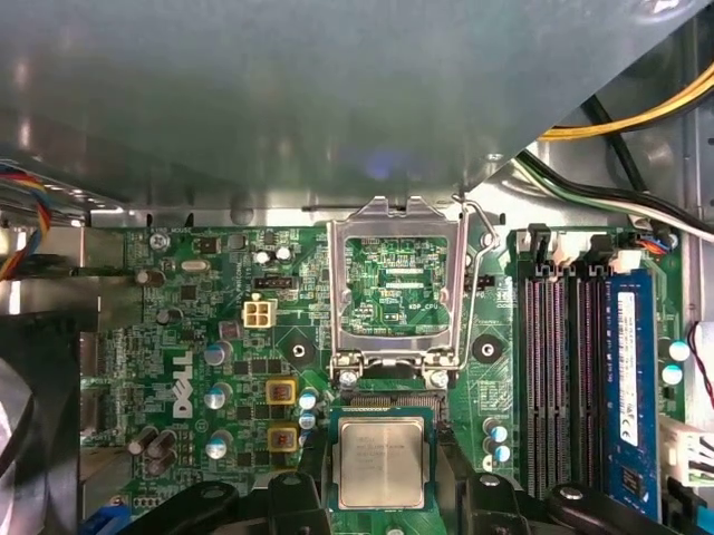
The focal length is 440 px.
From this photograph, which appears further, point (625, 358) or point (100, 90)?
point (625, 358)

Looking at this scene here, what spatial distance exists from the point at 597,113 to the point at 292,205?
136 mm

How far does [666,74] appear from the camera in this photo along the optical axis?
0.631 ft

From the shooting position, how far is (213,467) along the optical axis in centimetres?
17.5

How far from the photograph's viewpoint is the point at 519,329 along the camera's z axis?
17.7 cm

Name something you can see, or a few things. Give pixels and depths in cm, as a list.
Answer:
- green motherboard (224, 336): 17.5 cm
- cpu (382, 463): 15.1 cm
- blue memory stick (628, 379): 15.6 cm

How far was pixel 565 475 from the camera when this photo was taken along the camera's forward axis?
0.17 m

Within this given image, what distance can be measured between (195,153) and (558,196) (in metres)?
0.14

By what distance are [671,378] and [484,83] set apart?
0.16 meters

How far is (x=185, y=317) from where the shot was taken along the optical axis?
0.18 meters

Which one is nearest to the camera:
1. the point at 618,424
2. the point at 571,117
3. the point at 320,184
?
the point at 320,184

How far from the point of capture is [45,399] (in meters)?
0.12

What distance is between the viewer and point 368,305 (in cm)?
17.8

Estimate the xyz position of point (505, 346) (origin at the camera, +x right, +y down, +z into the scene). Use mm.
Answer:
(60, 30, 178)

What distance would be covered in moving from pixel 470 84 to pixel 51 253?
0.476 feet

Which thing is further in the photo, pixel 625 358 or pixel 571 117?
pixel 571 117

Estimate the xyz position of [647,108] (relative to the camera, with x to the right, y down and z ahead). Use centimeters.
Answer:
(12.8, -7.2, 19.2)

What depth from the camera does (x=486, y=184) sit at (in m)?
0.19
